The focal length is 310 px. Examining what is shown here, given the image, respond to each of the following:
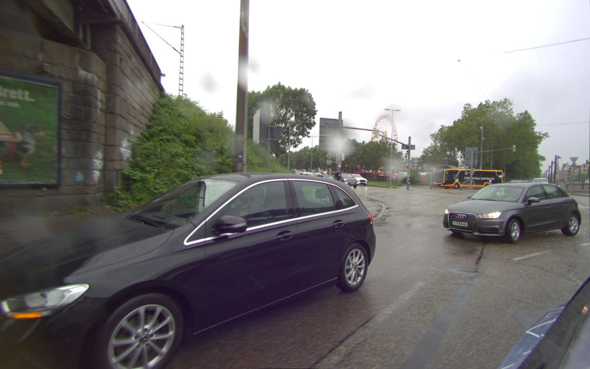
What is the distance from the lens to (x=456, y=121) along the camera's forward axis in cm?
5973

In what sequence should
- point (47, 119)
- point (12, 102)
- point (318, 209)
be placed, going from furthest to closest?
1. point (47, 119)
2. point (12, 102)
3. point (318, 209)

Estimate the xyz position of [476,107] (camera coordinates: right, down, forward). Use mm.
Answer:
(38747, -14823, 63669)

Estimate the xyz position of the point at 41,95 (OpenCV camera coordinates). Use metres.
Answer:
(-6.62, -2.20, 8.12)

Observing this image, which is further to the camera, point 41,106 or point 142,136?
point 142,136

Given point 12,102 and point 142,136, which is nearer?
point 12,102

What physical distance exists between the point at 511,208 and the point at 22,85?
493 inches

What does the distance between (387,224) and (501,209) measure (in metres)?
3.46

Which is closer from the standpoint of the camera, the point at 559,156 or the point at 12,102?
the point at 12,102

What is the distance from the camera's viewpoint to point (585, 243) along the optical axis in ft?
23.0

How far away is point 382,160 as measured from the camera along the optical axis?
62.4 meters

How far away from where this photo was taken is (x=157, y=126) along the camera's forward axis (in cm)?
1471

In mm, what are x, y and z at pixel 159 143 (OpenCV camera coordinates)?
(-6236, -1709, 14503)

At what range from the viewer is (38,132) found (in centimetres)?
809

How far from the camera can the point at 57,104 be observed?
8357 millimetres

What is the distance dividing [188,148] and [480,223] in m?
12.0

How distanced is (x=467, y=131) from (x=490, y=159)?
8178 millimetres

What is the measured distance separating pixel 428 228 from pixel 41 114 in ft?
37.0

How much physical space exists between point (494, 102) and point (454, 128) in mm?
10880

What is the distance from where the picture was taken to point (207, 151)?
14.9 meters

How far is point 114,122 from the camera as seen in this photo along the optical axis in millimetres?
10259

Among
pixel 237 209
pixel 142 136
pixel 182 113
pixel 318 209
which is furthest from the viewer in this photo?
pixel 182 113

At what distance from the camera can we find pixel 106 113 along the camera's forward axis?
10.2 metres
